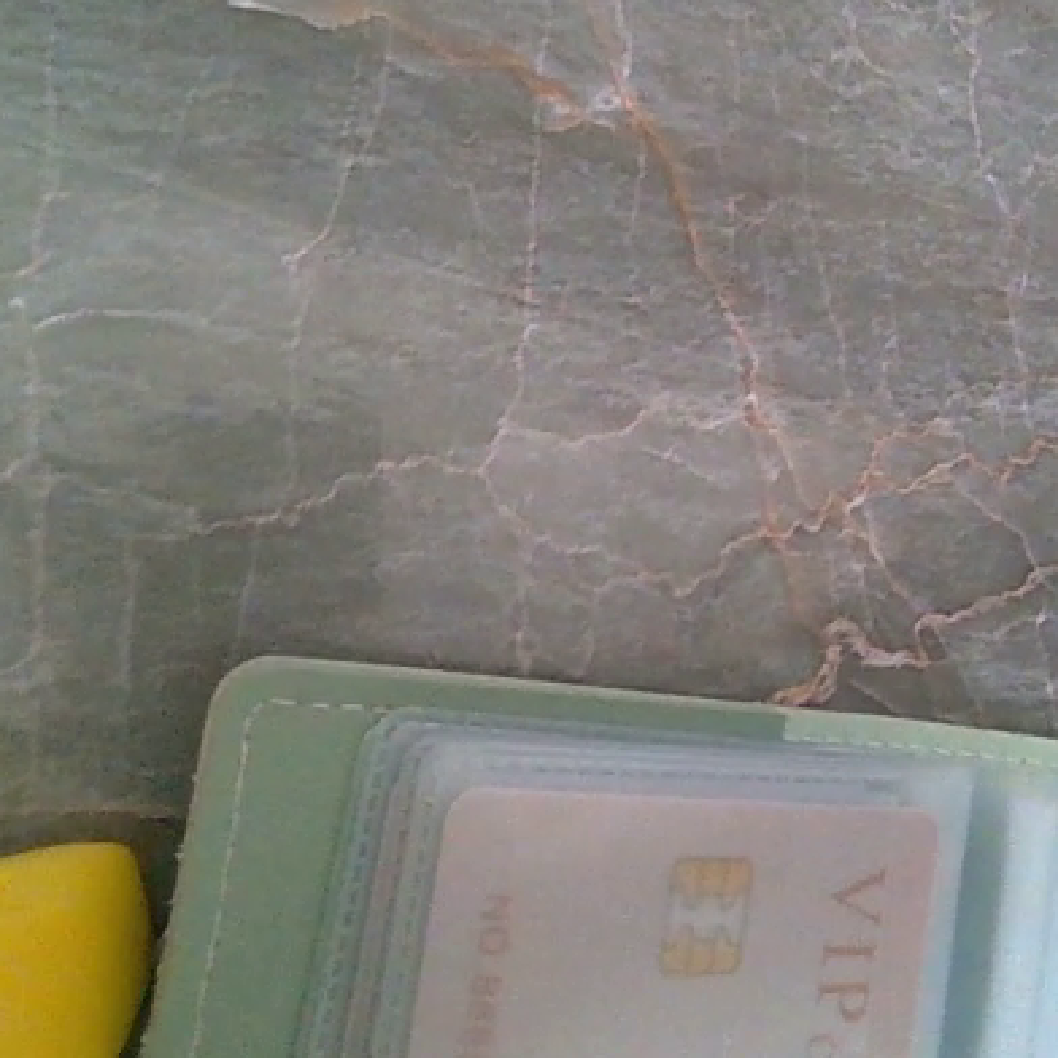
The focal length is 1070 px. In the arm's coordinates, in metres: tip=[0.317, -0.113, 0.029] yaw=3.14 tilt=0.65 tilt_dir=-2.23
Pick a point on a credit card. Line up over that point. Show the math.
Credit card: at (605, 902)
Going straight down, the gripper lands at: (625, 841)
Gap right in the image ≈ -0.002 m
Gap up in the image ≈ -0.005 m
Image right, in the arm's axes = (cos(yaw), sin(yaw)) = (cos(3.14), sin(3.14)) = (-1.000, 0.002)
Image up, in the arm's axes = (-sin(yaw), cos(yaw)) = (-0.002, -1.000)
Move = gap right × image right + gap up × image up = -0.002 × (-1.000, 0.002) + (-0.005) × (-0.002, -1.000) = (0.002, 0.005) m
Target = tip + move = (0.317, -0.113) + (0.002, 0.005) = (0.319, -0.108) m
Distance to move = √(0.002² + 0.005²) = 0.005 m
Lined up before the move (within 0.02 m)? 0.005 < 0.02, so yes
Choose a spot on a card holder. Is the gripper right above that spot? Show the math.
Card holder: at (268, 902)
Going straight down, the gripper lands at: (625, 841)
Gap right in the image ≈ -0.031 m
Gap up in the image ≈ -0.005 m
Image right, in the arm's axes = (cos(yaw), sin(yaw)) = (cos(3.14), sin(3.14)) = (-1.000, 0.002)
Image up, in the arm's axes = (-sin(yaw), cos(yaw)) = (-0.002, -1.000)
Move = gap right × image right + gap up × image up = -0.031 × (-1.000, 0.002) + (-0.005) × (-0.002, -1.000) = (0.031, 0.005) m
Target = tip + move = (0.317, -0.113) + (0.031, 0.005) = (0.348, -0.108) m
Distance to move = √(0.031² + 0.005²) = 0.031 m
Lined up (within 0.02 m)? 0.031 ≥ 0.02, so no
